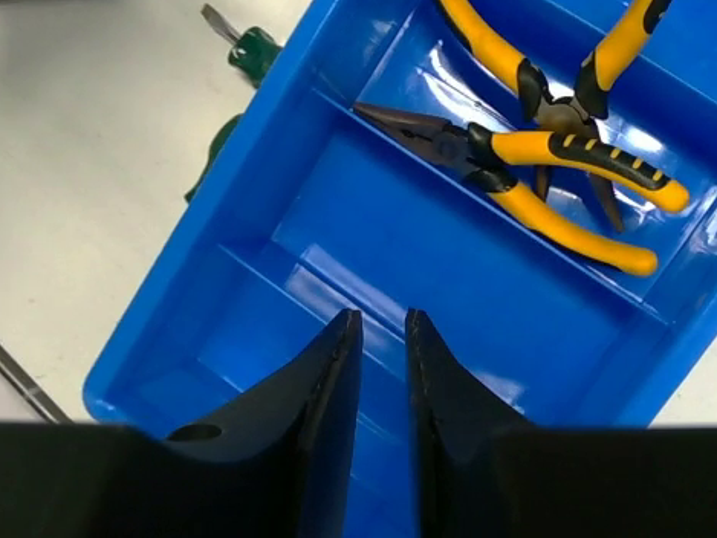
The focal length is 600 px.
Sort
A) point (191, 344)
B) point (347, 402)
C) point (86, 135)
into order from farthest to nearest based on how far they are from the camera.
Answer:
point (86, 135) → point (191, 344) → point (347, 402)

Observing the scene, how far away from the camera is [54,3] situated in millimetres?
362

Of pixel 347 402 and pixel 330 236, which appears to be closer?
pixel 347 402

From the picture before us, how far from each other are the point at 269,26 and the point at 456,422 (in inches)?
11.80

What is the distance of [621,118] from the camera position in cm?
28.1

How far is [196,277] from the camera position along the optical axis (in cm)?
27.8

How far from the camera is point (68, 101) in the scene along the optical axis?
1.195ft

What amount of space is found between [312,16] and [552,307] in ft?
0.585

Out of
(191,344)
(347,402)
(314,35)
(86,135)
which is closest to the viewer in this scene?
(347,402)

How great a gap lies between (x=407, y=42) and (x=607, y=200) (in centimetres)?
13.0

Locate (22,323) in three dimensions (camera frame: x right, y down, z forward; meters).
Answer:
(-0.205, 0.033, 0.383)

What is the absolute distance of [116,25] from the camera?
0.353m

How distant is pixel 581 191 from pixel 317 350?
219 mm

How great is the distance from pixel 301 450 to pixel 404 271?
248 millimetres

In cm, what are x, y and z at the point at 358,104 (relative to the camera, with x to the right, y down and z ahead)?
(0.0, -8.4, 30.4)

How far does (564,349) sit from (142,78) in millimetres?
278

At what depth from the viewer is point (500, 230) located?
0.301 metres

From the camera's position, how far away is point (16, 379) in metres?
0.386

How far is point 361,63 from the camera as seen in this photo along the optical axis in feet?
0.947

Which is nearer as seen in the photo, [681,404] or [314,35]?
[314,35]

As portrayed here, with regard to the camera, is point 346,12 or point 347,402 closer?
point 347,402

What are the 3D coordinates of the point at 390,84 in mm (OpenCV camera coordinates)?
(17, -96, 310)

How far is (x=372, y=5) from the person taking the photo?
0.848 feet
